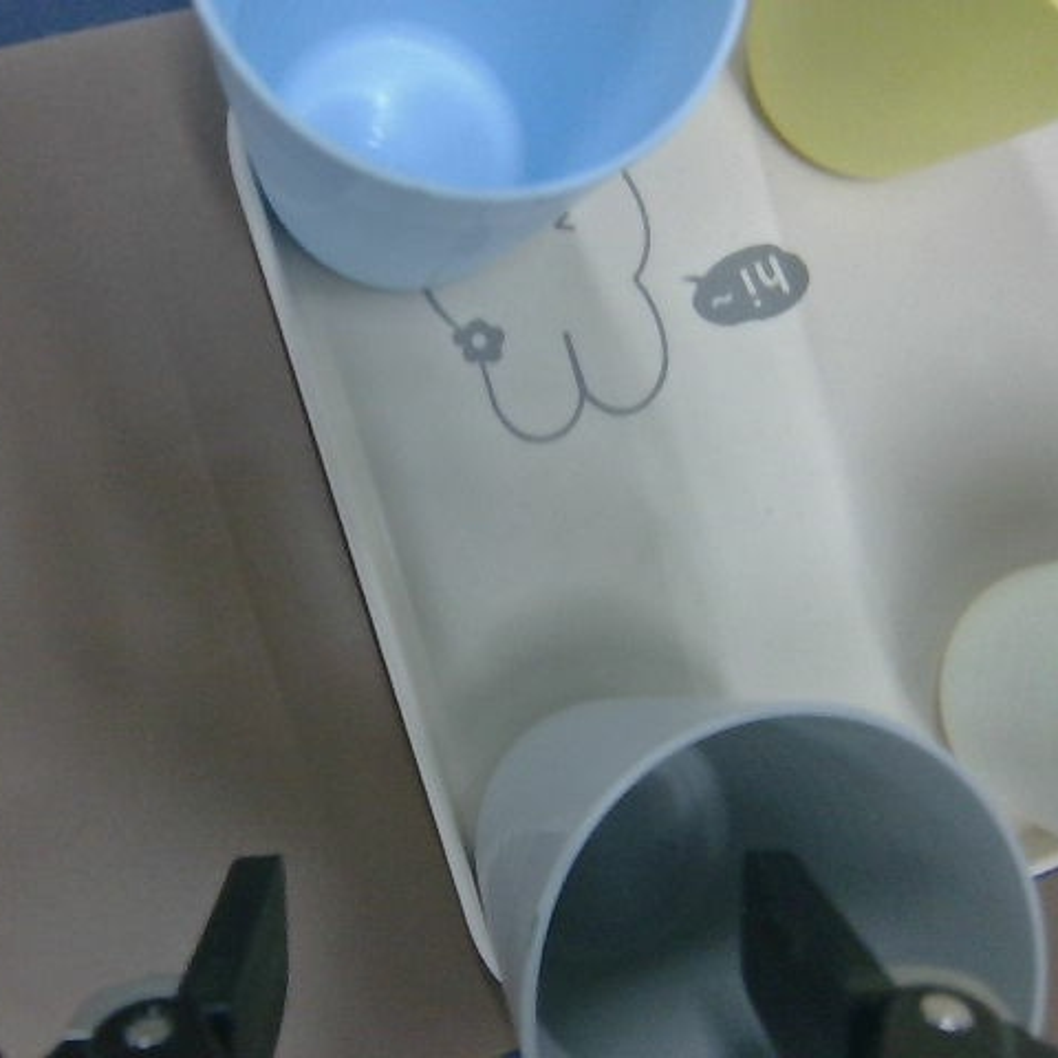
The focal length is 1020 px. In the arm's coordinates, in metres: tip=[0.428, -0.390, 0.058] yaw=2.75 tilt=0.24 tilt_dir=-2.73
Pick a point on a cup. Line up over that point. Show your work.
Cup: pixel (569, 799)
Spot straight below the gripper: (511, 899)
Gap right in the picture ≈ 0.011 m
Gap up in the picture ≈ 0.014 m
Picture right, in the arm's axes = (cos(yaw), sin(yaw)) = (cos(2.75), sin(2.75)) = (-0.924, 0.382)
Picture up, in the arm's axes = (-sin(yaw), cos(yaw)) = (-0.382, -0.924)
Move = gap right × picture right + gap up × picture up = 0.011 × (-0.924, 0.382) + 0.014 × (-0.382, -0.924) = (-0.016, -0.009) m
Goal = tip + move = (0.428, -0.390) + (-0.016, -0.009) = (0.412, -0.399) m
Length of the move = √((-0.016)² + (-0.009)²) = 0.018 m
Lined up already (within 0.02 m)? 0.018 < 0.02, so yes
